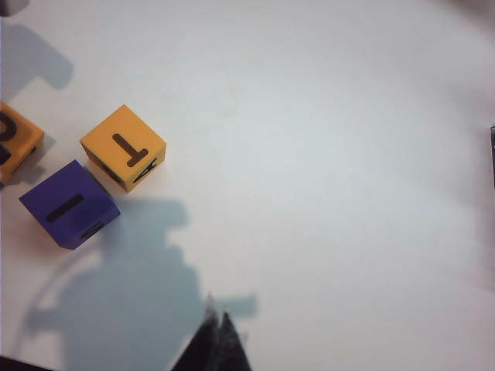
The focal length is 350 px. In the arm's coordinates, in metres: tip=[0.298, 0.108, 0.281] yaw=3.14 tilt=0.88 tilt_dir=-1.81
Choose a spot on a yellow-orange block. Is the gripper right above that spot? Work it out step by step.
Yellow-orange block: pixel (122, 144)
Going straight down, the gripper lands at: (170, 299)
Error right in the picture: about -0.054 m
Error up in the picture: about 0.127 m
Picture right, in the arm's axes = (cos(yaw), sin(yaw)) = (cos(3.14), sin(3.14)) = (-1.000, 0.002)
Picture up, in the arm's axes = (-sin(yaw), cos(yaw)) = (-0.002, -1.000)
Move = error right * picture right + error up * picture up = -0.054 * (-1.000, 0.002) + 0.127 * (-0.002, -1.000) = (0.054, -0.127) m
Target = tip + move = (0.298, 0.108) + (0.054, -0.127) = (0.352, -0.019) m
Distance to move = sqrt(0.054^2 + (-0.127)^2) = 0.138 m
Lined up (within 0.02 m)? 0.138 >= 0.02, so no
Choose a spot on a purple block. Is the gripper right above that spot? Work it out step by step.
Purple block: pixel (69, 204)
Going straight down, the gripper lands at: (170, 299)
Error right in the picture: about -0.087 m
Error up in the picture: about 0.073 m
Picture right, in the arm's axes = (cos(yaw), sin(yaw)) = (cos(3.14), sin(3.14)) = (-1.000, 0.002)
Picture up, in the arm's axes = (-sin(yaw), cos(yaw)) = (-0.002, -1.000)
Move = error right * picture right + error up * picture up = -0.087 * (-1.000, 0.002) + 0.073 * (-0.002, -1.000) = (0.087, -0.073) m
Target = tip + move = (0.298, 0.108) + (0.087, -0.073) = (0.385, 0.035) m
Distance to move = sqrt(0.087^2 + (-0.073)^2) = 0.114 m
Lined up (within 0.02 m)? 0.114 >= 0.02, so no
